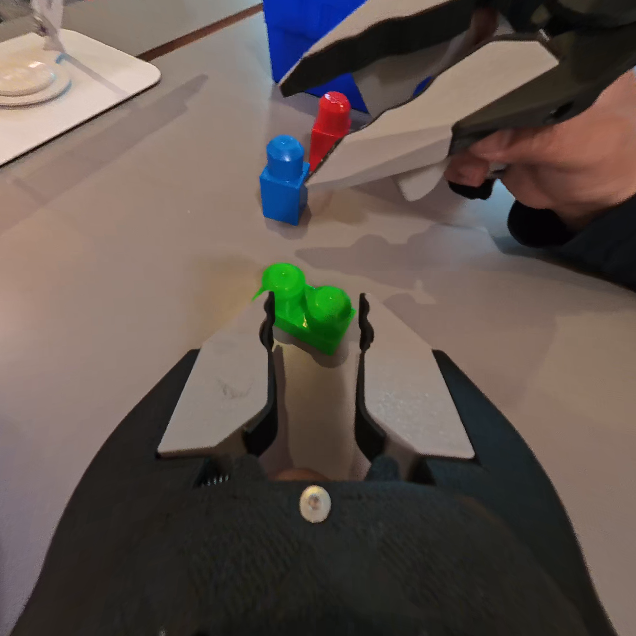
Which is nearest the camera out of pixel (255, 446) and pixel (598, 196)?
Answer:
Pixel (255, 446).
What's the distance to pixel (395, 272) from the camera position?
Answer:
220 mm.
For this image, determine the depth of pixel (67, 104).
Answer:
261 mm.
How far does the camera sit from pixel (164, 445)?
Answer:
63 mm.
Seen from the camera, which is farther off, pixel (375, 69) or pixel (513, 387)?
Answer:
Pixel (513, 387).
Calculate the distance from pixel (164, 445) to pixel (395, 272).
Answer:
198 mm.
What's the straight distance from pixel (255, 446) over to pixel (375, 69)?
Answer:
193 mm.
